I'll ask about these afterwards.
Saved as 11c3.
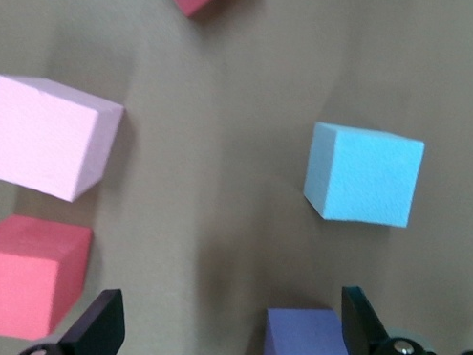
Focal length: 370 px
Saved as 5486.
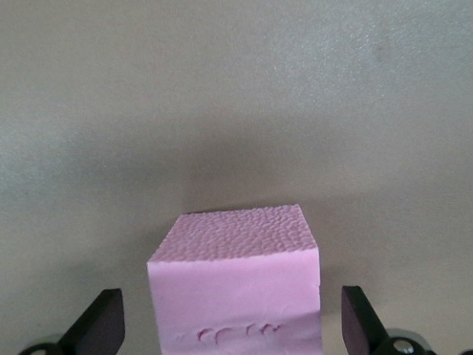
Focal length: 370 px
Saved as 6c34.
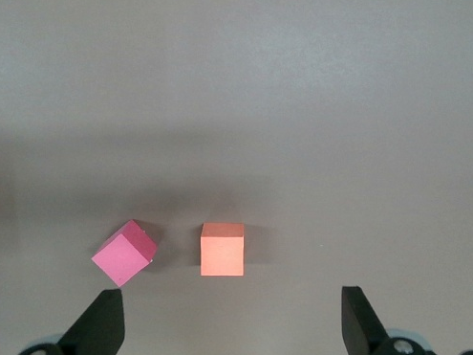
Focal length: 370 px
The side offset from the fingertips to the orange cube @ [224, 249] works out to 0.033 meters to the left.
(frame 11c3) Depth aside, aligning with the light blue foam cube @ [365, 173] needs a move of 0.081 meters to the right and 0.042 meters up.
